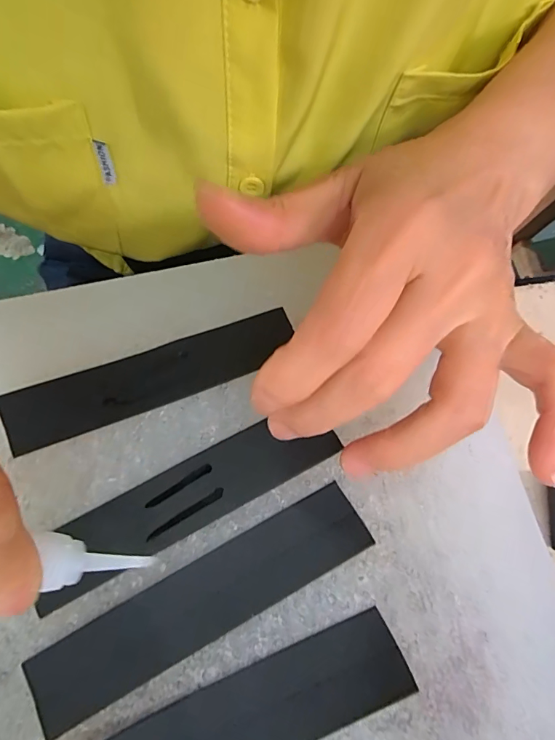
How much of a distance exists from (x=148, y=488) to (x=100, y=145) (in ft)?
0.514

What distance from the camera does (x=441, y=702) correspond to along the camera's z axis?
0.138 metres

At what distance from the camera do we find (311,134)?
0.208m

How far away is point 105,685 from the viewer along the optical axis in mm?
142

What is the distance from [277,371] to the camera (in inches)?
4.95

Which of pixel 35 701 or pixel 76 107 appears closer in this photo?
pixel 35 701

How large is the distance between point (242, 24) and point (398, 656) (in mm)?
239

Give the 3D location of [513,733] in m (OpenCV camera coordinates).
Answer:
(0.076, 0.117, 0.135)

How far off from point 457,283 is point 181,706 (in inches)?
6.44

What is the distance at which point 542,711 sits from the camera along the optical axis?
0.447 ft

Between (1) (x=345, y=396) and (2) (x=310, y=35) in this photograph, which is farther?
(2) (x=310, y=35)

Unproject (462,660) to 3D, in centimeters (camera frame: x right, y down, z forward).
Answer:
(6.3, 9.8, 14.2)

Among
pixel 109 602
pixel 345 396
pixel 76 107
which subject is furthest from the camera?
pixel 76 107

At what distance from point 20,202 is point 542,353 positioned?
0.811 ft

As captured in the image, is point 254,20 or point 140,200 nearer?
point 254,20

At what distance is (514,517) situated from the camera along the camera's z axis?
6.25 inches

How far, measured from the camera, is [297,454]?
167mm

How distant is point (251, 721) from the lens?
0.136 m

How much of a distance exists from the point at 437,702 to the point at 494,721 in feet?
0.061

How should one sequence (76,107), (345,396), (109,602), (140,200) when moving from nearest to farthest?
(345,396), (109,602), (76,107), (140,200)

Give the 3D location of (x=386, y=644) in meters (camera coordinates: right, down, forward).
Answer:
(0.037, 0.093, 0.142)

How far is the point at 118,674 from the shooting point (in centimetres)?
14.3

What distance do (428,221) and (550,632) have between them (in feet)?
0.470
